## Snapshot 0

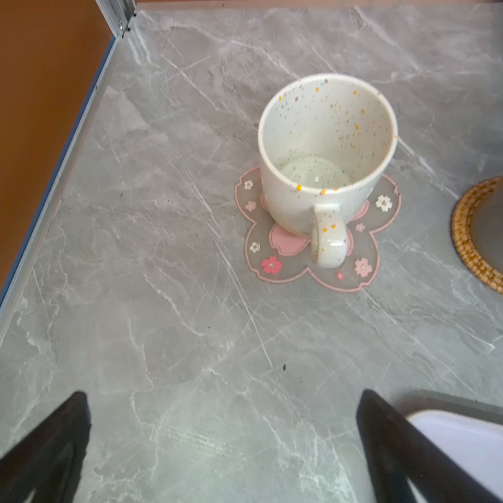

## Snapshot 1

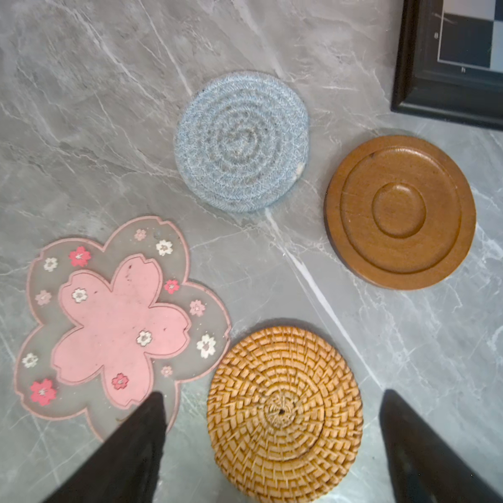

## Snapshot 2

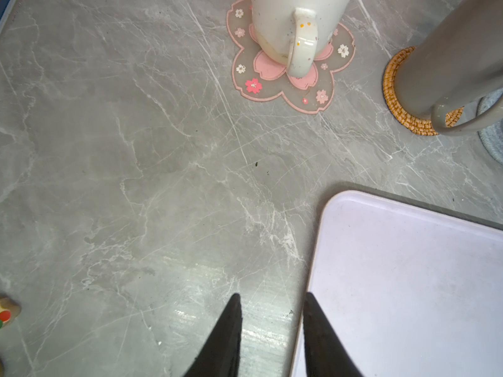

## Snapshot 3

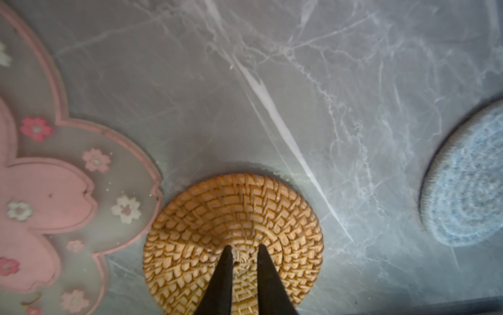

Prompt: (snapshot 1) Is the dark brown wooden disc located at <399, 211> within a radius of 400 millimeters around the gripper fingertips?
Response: yes

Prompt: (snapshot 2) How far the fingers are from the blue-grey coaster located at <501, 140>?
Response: 347 millimeters

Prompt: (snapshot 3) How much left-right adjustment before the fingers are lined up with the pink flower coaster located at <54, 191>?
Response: 89 millimeters to the left

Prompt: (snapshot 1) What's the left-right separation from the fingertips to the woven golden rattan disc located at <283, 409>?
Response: 9 millimeters to the right

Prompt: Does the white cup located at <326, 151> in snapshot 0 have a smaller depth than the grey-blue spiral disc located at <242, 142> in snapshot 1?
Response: no

